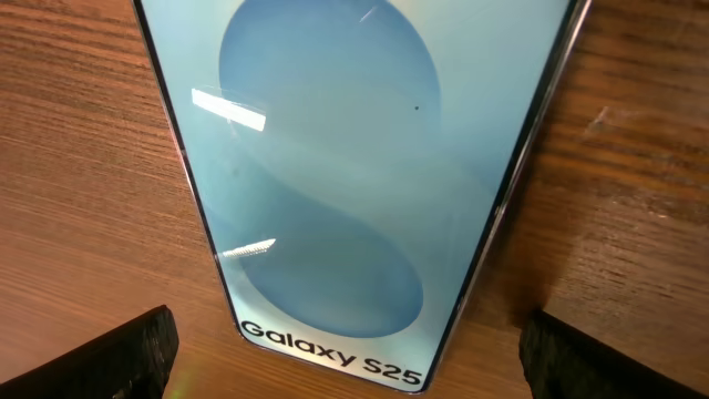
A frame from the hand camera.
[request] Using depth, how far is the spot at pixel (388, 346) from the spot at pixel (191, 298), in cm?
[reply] 8.2
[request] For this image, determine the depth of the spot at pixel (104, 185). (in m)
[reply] 0.111
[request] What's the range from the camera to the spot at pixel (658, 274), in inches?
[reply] 3.1
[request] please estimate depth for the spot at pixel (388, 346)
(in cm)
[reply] 10.9
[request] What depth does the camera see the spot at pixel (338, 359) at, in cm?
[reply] 12.0
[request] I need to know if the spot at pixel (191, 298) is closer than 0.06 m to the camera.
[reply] no
